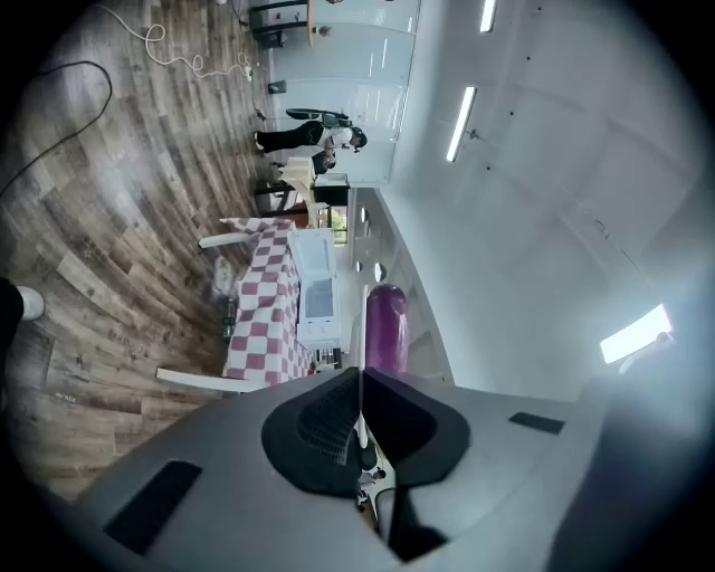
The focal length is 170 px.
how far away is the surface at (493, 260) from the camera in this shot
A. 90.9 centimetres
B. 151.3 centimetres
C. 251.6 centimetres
C. 251.6 centimetres
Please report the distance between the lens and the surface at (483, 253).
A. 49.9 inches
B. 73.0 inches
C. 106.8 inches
C. 106.8 inches
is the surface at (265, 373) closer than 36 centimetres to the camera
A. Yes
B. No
B. No
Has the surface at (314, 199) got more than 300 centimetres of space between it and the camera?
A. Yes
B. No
B. No
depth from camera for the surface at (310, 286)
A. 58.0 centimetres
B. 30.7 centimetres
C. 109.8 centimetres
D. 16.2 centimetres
C. 109.8 centimetres
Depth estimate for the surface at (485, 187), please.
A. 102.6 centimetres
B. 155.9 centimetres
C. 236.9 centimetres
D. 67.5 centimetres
C. 236.9 centimetres
